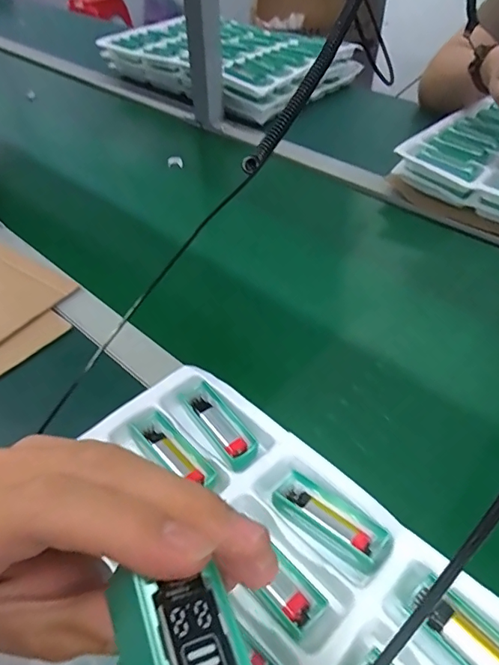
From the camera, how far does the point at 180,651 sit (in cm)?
10.8

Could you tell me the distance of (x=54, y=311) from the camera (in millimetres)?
501

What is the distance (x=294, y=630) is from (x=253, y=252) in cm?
58.8

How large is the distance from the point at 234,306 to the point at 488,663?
0.454 m

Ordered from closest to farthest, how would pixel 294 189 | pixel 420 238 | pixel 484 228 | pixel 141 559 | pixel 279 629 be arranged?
pixel 141 559 → pixel 279 629 → pixel 484 228 → pixel 420 238 → pixel 294 189

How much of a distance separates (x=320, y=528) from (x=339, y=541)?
15mm

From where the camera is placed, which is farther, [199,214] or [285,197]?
[199,214]

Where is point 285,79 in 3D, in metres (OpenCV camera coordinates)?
(0.062, -0.437, 0.819)

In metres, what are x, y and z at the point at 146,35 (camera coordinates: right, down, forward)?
(-0.223, -0.644, 1.027)

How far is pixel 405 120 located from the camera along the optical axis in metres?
0.926

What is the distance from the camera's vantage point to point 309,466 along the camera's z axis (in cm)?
35.4

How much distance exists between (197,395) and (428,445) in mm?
197

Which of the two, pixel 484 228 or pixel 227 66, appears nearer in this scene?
pixel 484 228

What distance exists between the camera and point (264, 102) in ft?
2.635

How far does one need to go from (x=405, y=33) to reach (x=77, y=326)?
1.460 meters

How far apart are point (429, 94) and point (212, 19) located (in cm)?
40.0

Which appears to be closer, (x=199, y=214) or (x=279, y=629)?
(x=279, y=629)

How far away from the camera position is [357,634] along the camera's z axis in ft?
0.917

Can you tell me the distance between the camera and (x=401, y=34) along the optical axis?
1.437 meters

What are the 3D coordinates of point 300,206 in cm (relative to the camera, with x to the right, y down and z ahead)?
(8.3, -20.3, 76.2)

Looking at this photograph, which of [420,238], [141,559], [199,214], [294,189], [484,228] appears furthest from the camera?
[199,214]

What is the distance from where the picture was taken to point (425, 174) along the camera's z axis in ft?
2.084

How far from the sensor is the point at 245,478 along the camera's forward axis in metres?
0.351
